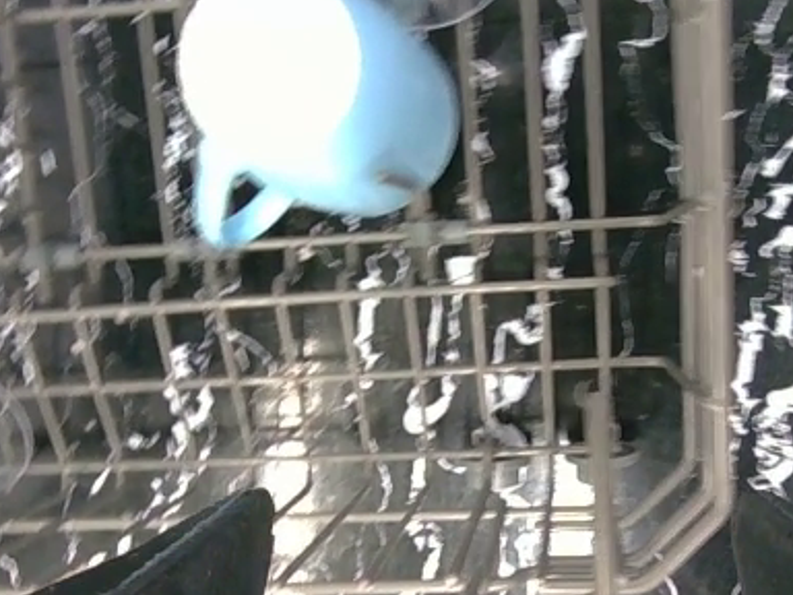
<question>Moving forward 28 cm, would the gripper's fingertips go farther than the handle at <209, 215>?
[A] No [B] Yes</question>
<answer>B</answer>
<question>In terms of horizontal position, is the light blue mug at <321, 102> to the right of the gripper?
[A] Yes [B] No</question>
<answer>B</answer>
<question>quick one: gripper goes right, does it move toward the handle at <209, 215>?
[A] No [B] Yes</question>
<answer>A</answer>
